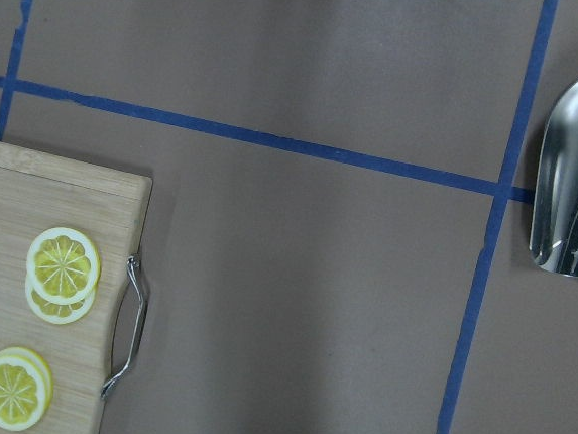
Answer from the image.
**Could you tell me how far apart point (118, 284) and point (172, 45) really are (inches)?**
7.5

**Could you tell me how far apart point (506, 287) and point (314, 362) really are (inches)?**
6.1

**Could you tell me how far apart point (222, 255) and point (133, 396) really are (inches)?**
5.4

